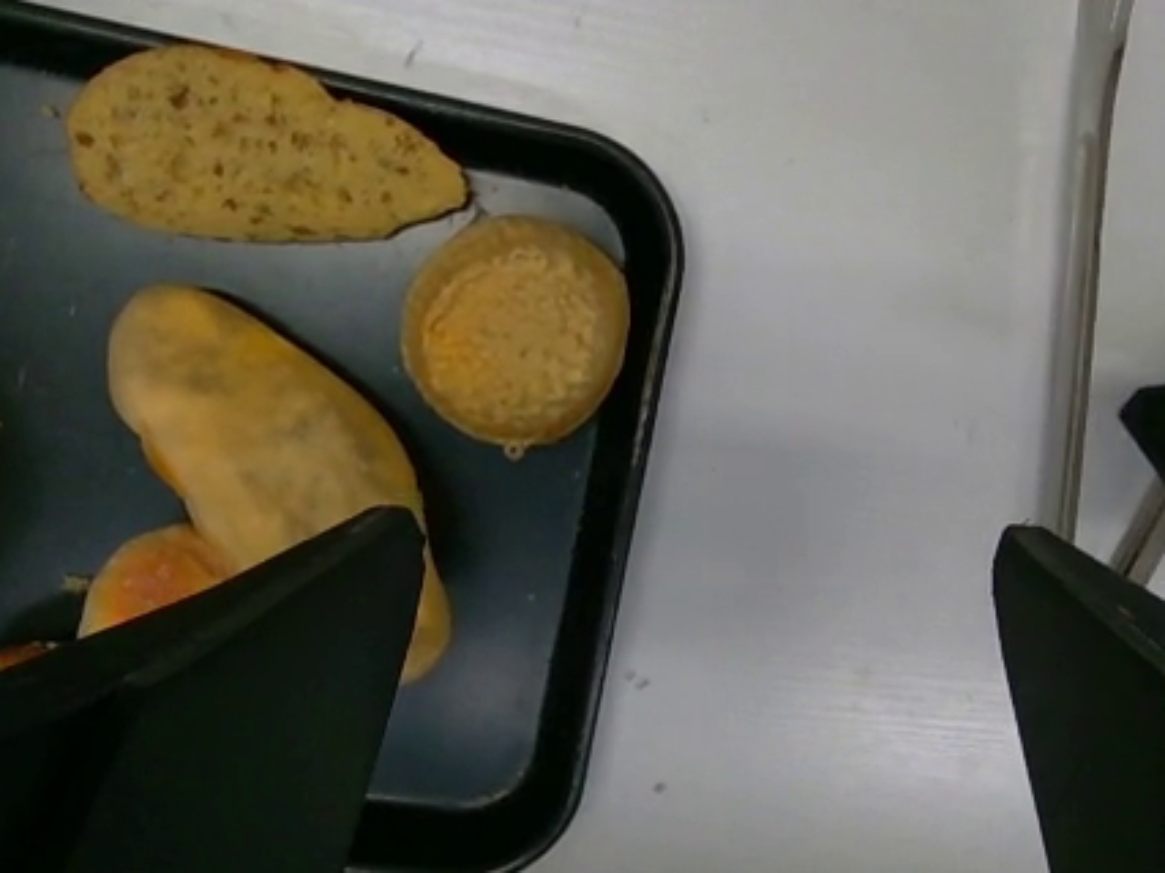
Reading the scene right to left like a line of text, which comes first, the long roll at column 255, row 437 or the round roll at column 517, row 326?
the round roll
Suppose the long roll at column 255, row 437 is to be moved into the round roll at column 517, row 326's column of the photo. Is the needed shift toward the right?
yes
